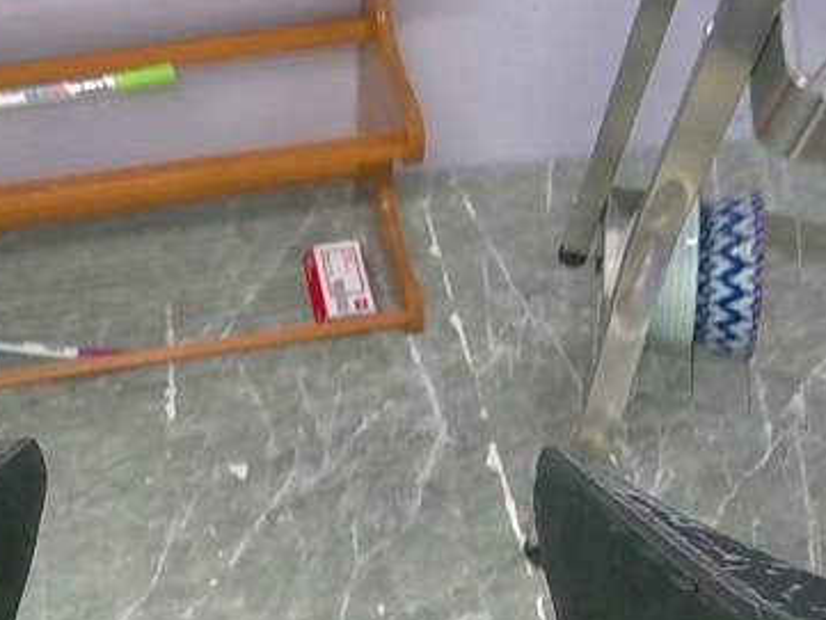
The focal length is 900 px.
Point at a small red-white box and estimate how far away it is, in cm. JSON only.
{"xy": [337, 282], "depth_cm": 68.9}
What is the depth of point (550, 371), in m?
0.67
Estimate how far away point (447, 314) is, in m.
0.70
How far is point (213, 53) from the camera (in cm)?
64.4
